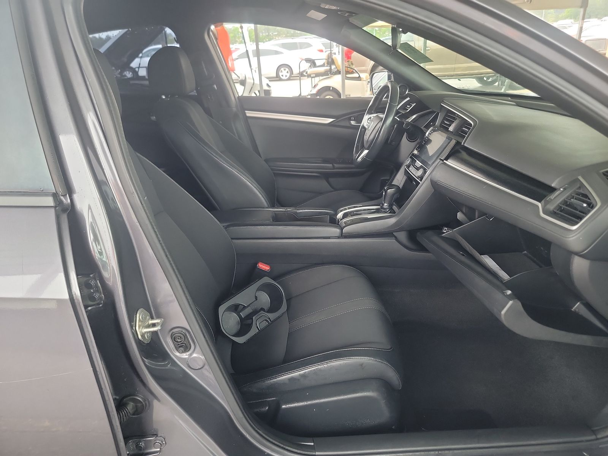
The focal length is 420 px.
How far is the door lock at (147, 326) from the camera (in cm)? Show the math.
Endpoints: (157, 318), (144, 343)
Real size ≈ 4.6 cm
Apparent size = √((157 − 144)² + (343 − 318)²) = 28 px
Depth = focal length × real size ÷ apparent size = 420 × 4.6 ÷ 28 = 69.0 cm
